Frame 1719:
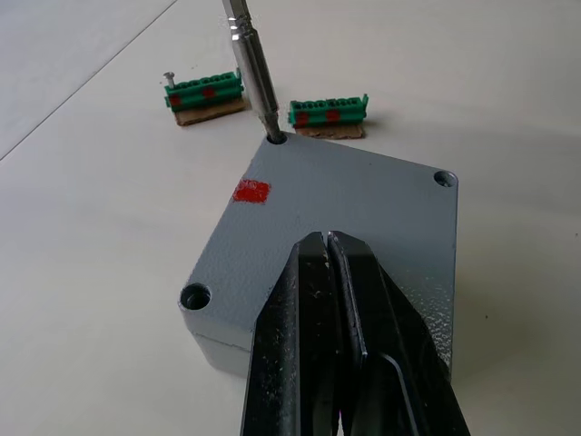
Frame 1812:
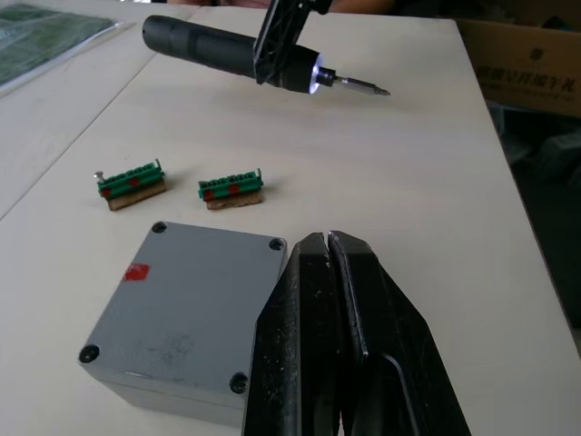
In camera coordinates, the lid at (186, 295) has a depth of 6.3 in.
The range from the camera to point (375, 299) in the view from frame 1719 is 2.6 in.
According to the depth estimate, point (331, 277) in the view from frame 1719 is 3.0 in from the camera.
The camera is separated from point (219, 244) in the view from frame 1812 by 7.1 in.
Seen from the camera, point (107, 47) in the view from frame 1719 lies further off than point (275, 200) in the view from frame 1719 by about 5.6 in.
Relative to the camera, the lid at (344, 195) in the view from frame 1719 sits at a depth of 4.7 in.
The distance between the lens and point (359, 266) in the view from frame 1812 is 2.9 in.
